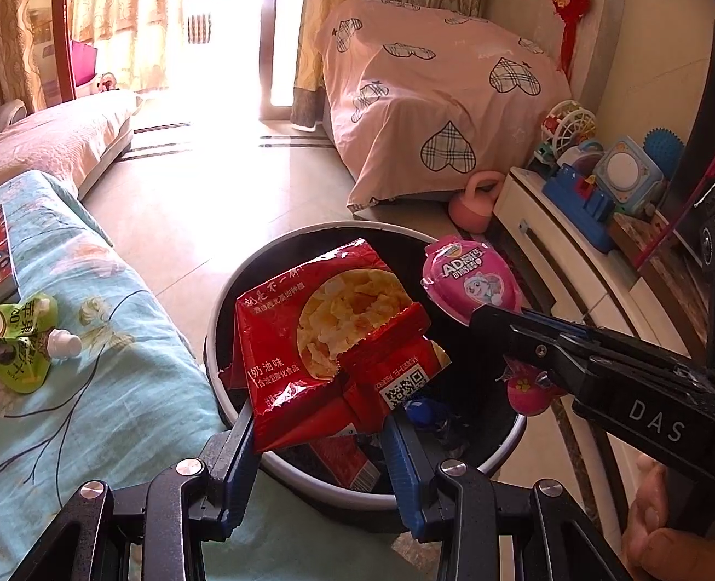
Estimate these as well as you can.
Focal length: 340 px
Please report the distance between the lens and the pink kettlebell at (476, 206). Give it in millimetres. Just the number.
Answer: 1165
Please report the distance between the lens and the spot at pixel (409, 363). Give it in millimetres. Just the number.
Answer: 106
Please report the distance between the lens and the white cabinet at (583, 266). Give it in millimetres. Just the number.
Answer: 779
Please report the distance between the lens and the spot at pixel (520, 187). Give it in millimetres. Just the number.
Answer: 1009
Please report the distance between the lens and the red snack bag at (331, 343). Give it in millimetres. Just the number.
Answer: 109
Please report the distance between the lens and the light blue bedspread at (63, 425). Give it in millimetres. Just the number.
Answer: 130
